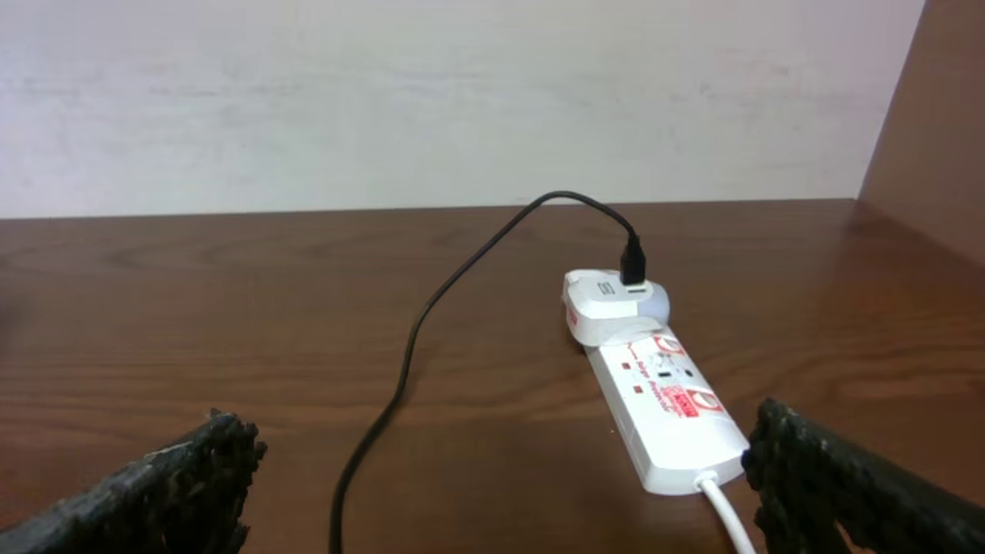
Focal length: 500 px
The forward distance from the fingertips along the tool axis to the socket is 18 cm.
